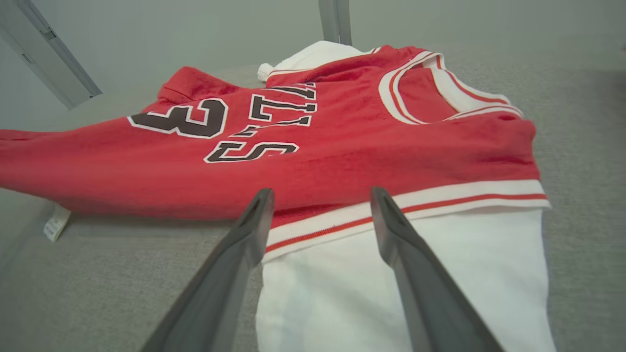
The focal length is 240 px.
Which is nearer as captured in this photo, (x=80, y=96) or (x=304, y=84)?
(x=304, y=84)

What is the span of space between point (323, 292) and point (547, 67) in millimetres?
305

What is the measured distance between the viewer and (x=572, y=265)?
0.112m

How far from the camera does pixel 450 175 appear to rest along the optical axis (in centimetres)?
14.2

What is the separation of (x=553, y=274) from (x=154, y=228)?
0.248 meters

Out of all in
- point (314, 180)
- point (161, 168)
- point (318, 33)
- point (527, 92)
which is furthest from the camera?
point (318, 33)

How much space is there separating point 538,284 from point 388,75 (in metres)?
0.207

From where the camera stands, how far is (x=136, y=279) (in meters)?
0.160

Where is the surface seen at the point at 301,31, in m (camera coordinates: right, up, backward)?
(-0.027, 0.387, -0.648)

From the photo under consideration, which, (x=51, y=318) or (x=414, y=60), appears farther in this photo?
(x=414, y=60)

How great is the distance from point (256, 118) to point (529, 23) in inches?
27.19

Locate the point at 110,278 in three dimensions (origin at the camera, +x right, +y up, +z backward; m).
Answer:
(-0.142, -0.073, -0.166)

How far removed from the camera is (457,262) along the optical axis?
0.387 ft

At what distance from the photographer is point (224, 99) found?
0.226 metres

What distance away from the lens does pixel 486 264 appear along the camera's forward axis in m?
0.114

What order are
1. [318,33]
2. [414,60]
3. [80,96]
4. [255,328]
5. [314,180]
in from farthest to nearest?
1. [80,96]
2. [318,33]
3. [414,60]
4. [314,180]
5. [255,328]

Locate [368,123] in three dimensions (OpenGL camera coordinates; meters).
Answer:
(0.047, 0.042, -0.199)

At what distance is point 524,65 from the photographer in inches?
9.42

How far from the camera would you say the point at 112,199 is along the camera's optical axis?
0.177 metres

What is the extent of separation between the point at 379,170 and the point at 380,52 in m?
0.194

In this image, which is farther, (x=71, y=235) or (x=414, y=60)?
(x=414, y=60)

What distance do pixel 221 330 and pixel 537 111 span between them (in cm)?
25.4

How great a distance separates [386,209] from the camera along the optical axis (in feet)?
0.296
